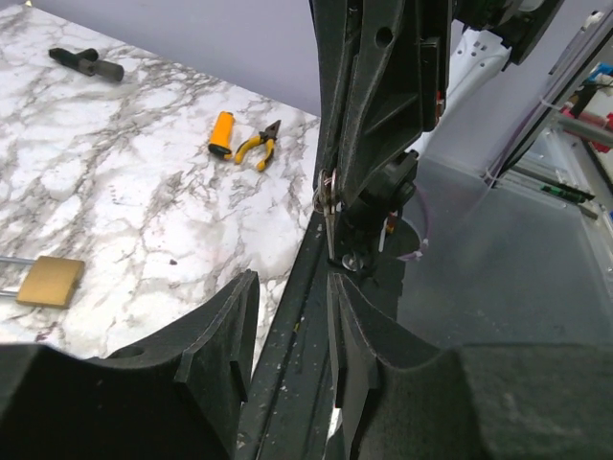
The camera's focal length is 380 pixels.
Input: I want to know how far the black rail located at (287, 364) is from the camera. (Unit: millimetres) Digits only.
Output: 419
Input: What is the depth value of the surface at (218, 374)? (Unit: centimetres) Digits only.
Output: 9.0
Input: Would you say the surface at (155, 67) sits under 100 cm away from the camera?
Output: yes
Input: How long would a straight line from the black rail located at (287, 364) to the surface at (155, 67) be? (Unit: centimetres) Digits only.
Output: 63.7
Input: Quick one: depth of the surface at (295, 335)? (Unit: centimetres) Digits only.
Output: 44.5
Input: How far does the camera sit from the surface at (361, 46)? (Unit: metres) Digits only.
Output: 0.180
